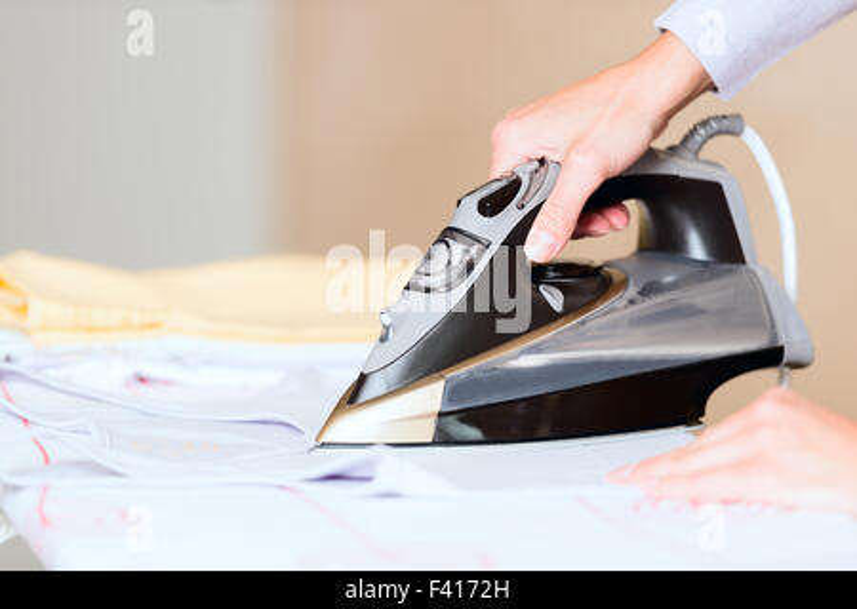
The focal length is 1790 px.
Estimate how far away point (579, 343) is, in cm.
101.9
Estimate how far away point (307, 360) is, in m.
1.22
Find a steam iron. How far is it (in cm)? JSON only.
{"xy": [576, 316], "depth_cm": 103.1}
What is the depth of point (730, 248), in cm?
111.5
